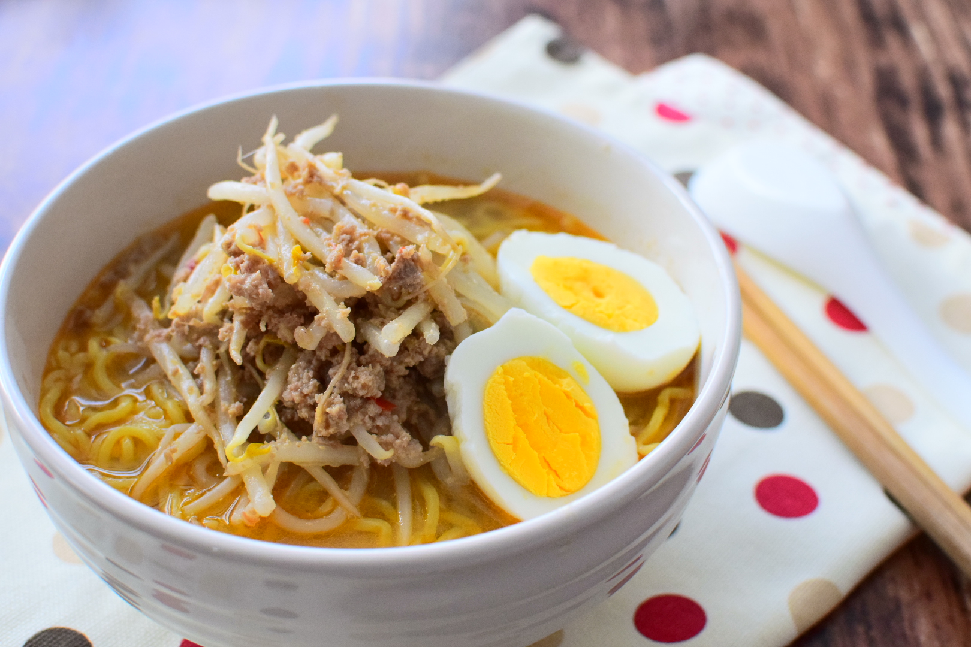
Input: With the gripper opened to 1 centimetre, will the egg yolk at (542, 427) fit between the fingers?
Output: nope
Input: The egg white at (472, 395): how wide? No need to be exact. Don't use digits.
Output: four centimetres
Input: the depth at the egg white at (472, 395)? No need to be exact. Don't use digits.
Output: twenty-seven centimetres
Input: Width across the boiled egg half at (534, 416), please. No need to be exact. Don't use digits.
Output: four centimetres
